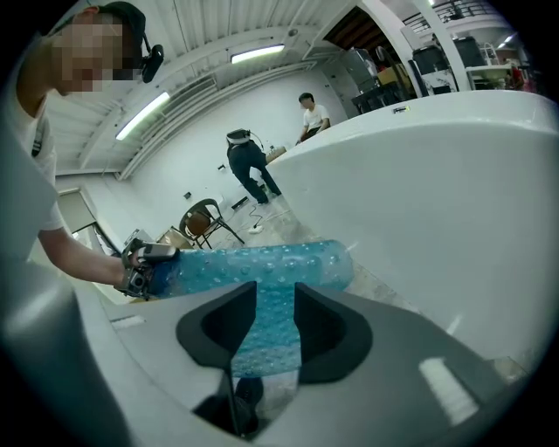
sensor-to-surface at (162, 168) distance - 2.5 metres
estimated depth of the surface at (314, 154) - 0.4 metres
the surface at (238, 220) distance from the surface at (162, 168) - 2.5 metres
